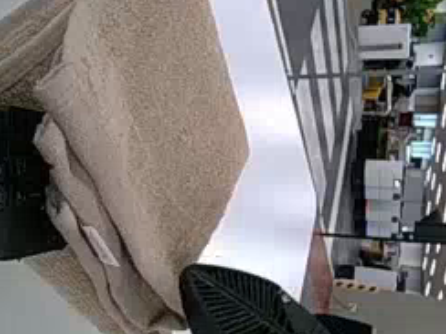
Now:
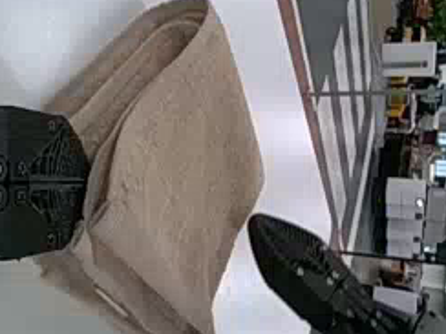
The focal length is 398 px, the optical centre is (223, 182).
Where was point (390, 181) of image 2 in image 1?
[368, 163]
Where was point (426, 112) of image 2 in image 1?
[402, 94]
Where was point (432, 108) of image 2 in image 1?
[407, 90]
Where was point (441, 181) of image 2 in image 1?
[417, 162]
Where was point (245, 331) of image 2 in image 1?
hidden
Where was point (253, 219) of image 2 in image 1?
moved
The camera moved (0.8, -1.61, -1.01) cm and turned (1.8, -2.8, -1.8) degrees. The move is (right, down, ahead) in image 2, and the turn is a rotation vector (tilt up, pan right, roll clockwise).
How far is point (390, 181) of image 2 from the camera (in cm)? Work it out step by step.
Match in image 1: (368, 163)
Lens distortion: small
Without the rotation = (368, 163) rotated by (-1.8, 2.8, 1.8) degrees = (391, 180)
Disparity in x = 391 − 390 = 1 px, too small to triangulate
Depth ≈ 772.6 cm
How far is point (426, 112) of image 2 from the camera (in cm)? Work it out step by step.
Match in image 1: (402, 94)
Lens distortion: small
Without the rotation = (402, 94) rotated by (-1.8, 2.8, 1.8) degrees = (427, 111)
Disparity in x = 427 − 426 = 1 px, too small to triangulate
Depth ≈ 841.7 cm
